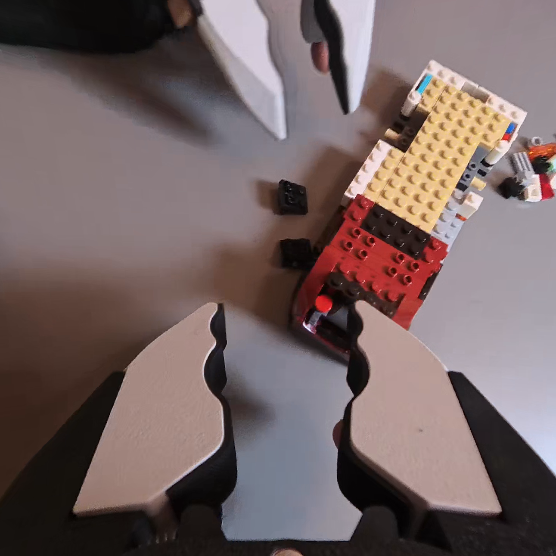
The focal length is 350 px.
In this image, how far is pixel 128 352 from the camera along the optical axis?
0.170m

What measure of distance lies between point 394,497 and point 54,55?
0.938 ft

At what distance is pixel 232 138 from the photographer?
218 millimetres

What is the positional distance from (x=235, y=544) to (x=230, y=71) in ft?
0.574

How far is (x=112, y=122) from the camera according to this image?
217 millimetres

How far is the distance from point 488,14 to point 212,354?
0.309 m

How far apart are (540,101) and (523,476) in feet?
0.875

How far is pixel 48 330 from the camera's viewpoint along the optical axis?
0.565 feet

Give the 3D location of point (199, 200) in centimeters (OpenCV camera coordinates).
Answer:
(-4.3, -4.0, 20.2)

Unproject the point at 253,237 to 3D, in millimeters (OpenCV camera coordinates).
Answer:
(-13, -20, 196)

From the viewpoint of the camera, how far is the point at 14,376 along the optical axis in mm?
163

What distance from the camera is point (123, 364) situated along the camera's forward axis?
0.551 feet

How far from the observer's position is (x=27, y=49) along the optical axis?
23.1 centimetres

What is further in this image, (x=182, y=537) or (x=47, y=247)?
(x=47, y=247)

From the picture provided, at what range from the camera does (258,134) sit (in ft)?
0.722

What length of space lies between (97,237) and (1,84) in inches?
4.41

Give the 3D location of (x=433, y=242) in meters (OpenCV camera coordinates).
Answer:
(0.075, -0.016, 0.169)

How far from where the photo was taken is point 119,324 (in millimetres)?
175

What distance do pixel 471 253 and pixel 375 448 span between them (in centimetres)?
16.8
